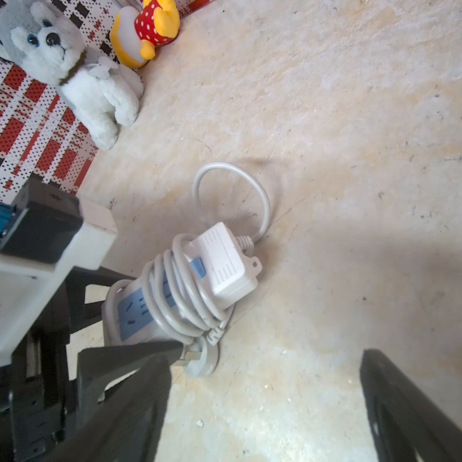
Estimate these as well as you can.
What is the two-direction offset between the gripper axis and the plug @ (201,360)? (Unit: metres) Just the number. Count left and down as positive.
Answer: [0.055, 0.110]
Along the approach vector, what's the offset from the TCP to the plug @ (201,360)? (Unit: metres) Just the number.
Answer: 0.091
